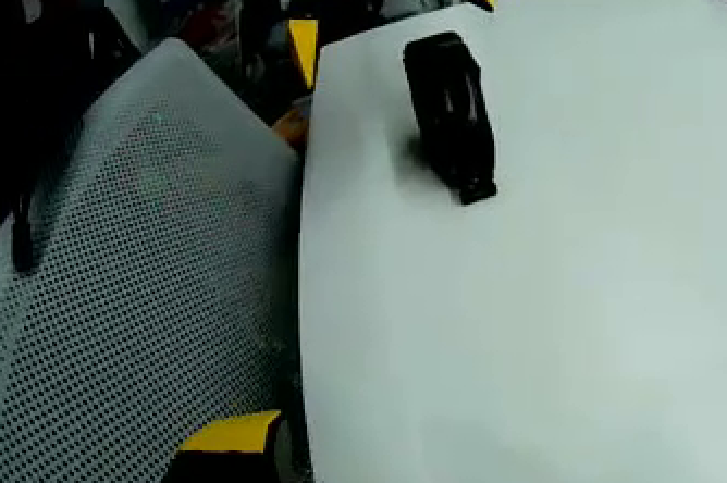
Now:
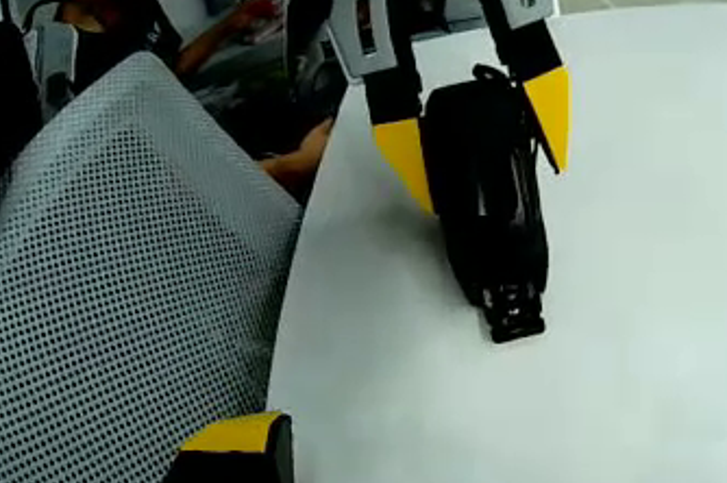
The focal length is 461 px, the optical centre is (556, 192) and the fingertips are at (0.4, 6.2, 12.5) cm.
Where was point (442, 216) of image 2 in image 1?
[422, 128]
